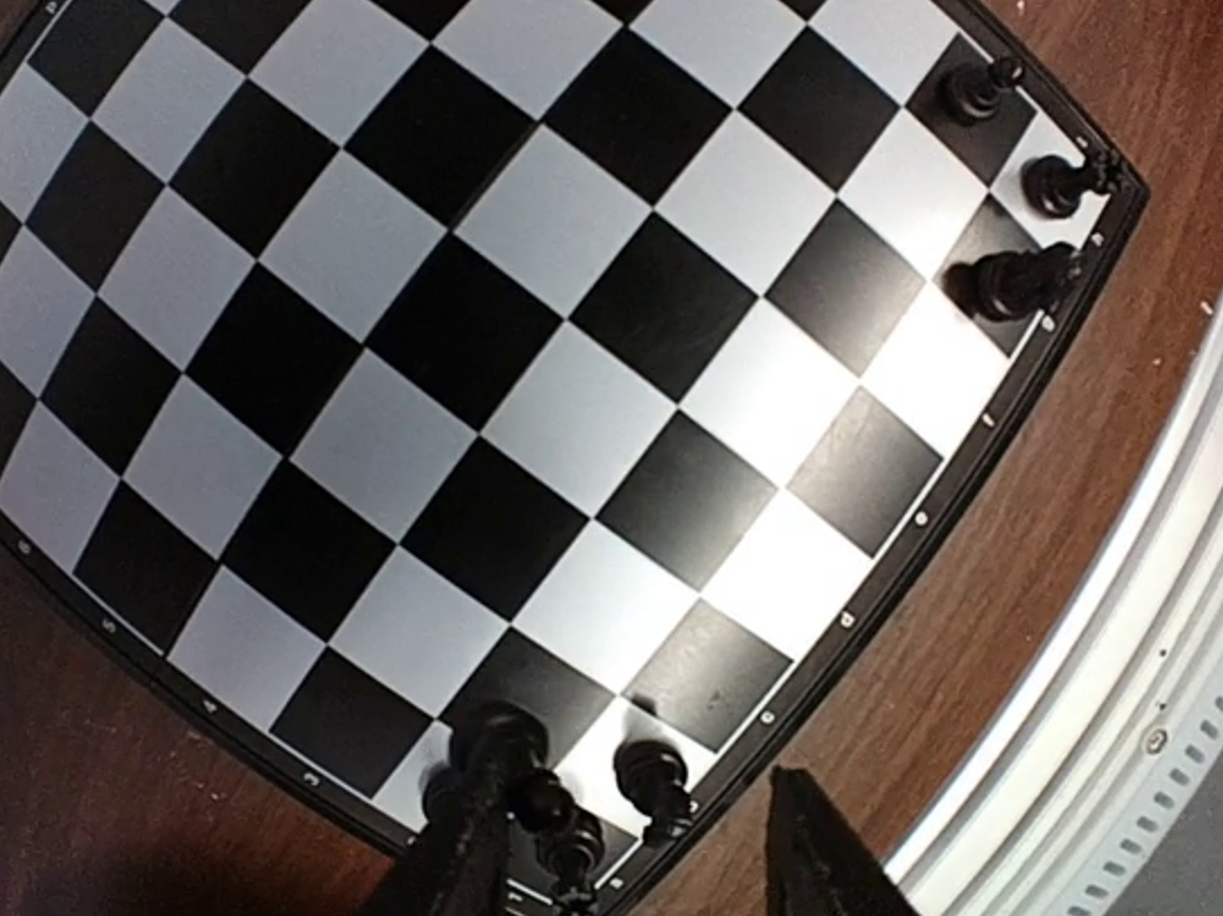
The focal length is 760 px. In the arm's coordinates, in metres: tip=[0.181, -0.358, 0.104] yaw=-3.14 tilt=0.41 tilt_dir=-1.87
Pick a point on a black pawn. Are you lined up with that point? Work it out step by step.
Black pawn: pixel (975, 89)
Going straight down, the gripper lands at: (595, 627)
Gap right in the picture ≈ 0.092 m
Gap up in the picture ≈ 0.131 m
Picture right, in the arm's axes = (cos(yaw), sin(yaw)) = (cos(-3.14), sin(-3.14)) = (-1.000, -0.002)
Picture up, in the arm's axes = (-sin(yaw), cos(yaw)) = (0.002, -1.000)
Move = gap right · picture right + gap up · picture up = 0.092 · (-1.000, -0.002) + 0.131 · (0.002, -1.000) = (-0.092, -0.131) m
Target = tip + move = (0.181, -0.358) + (-0.092, -0.131) = (0.089, -0.489) m
Distance to move = √((-0.092)² + (-0.131)²) = 0.160 m
Lined up (within 0.02 m)? 0.160 ≥ 0.02, so no
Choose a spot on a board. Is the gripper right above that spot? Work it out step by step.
Board: pixel (427, 314)
Going straight down, the gripper lands at: (595, 627)
Gap right in the picture ≈ -0.038 m
Gap up in the picture ≈ 0.070 m
Picture right, in the arm's axes = (cos(yaw), sin(yaw)) = (cos(-3.14), sin(-3.14)) = (-1.000, -0.002)
Picture up, in the arm's axes = (-sin(yaw), cos(yaw)) = (0.002, -1.000)
Move = gap right · picture right + gap up · picture up = -0.038 · (-1.000, -0.002) + 0.070 · (0.002, -1.000) = (0.038, -0.070) m
Target = tip + move = (0.181, -0.358) + (0.038, -0.070) = (0.219, -0.428) m
Distance to move = √(0.038² + (-0.070)²) = 0.080 m
Lined up (within 0.02 m)? 0.080 ≥ 0.02, so no
